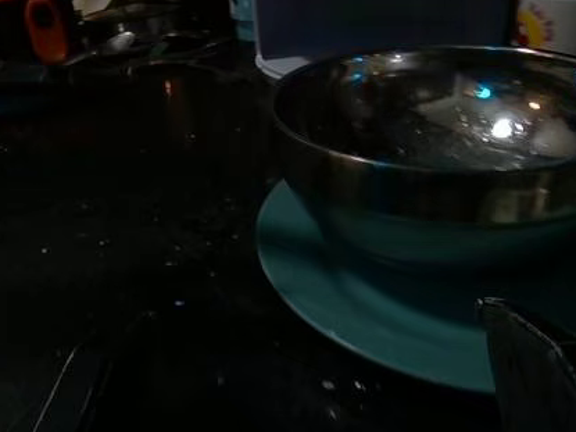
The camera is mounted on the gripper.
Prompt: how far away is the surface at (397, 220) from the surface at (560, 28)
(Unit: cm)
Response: Roughly 31.6 centimetres in a straight line.

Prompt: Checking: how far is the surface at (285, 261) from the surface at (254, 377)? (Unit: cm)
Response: I get 6.2 centimetres.

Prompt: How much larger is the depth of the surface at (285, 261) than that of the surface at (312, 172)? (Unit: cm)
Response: 3.7 centimetres more distance.

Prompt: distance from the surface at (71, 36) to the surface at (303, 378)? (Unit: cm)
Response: Roughly 58.1 centimetres in a straight line.

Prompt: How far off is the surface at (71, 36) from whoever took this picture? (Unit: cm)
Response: Approximately 66.6 centimetres.

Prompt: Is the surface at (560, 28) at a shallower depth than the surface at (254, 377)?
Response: No

